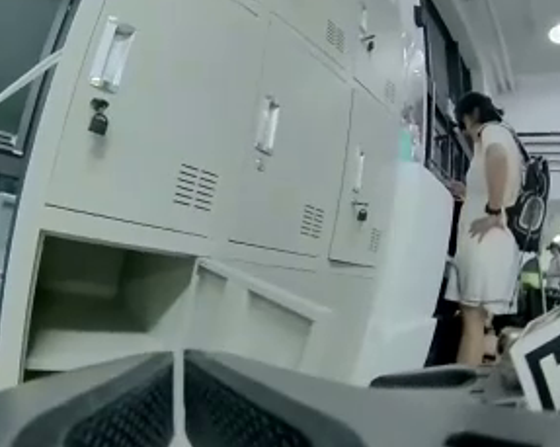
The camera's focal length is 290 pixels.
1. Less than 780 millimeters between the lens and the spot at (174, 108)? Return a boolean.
True
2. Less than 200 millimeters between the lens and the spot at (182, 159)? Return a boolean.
False
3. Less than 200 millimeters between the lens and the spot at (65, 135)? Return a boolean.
False
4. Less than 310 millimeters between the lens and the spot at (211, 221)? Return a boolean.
False
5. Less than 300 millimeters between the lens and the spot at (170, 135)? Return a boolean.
False
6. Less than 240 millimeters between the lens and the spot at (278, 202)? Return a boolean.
False
